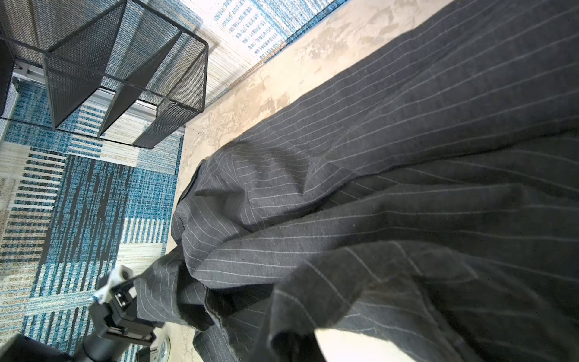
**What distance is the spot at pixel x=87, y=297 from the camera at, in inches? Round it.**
~21 in

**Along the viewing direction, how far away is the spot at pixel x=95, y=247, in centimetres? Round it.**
~54 cm

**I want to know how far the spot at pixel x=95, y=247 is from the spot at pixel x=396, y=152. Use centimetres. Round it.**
~74 cm

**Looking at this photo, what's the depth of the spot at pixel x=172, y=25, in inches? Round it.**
~13 in

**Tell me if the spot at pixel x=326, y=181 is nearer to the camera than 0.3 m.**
yes

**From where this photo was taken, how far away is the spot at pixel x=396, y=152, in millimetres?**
~149 mm

